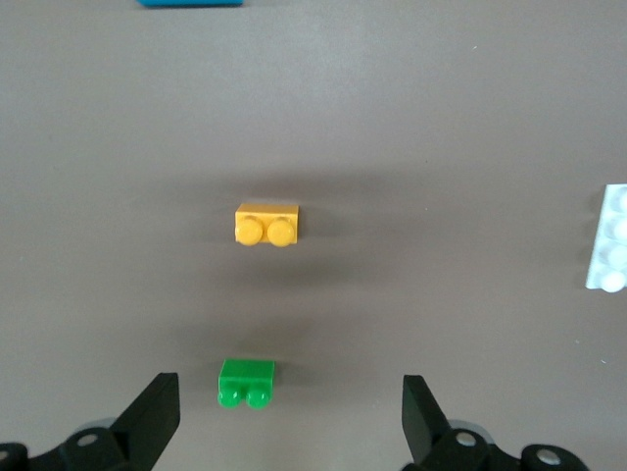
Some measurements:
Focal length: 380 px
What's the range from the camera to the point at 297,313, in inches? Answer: That's 18.0 inches.
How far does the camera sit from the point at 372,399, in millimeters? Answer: Depth: 504 millimeters.
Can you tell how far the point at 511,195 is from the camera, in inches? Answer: Close to 16.5 inches.
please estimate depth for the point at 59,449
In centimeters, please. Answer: I'd estimate 10.0 centimeters.
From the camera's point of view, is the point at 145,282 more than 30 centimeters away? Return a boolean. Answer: True
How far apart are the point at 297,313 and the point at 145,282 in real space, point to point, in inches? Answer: The distance is about 7.1 inches.
